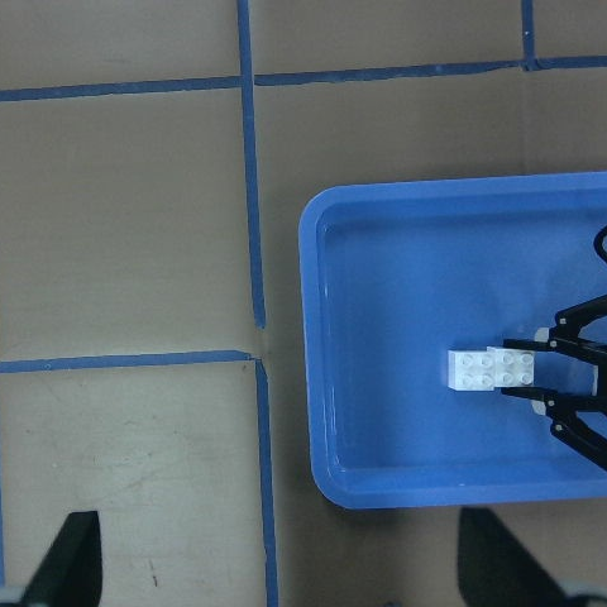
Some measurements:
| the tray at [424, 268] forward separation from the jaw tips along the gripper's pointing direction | 35.7cm |
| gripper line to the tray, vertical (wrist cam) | Up: 5.2cm |
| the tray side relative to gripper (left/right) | Right |
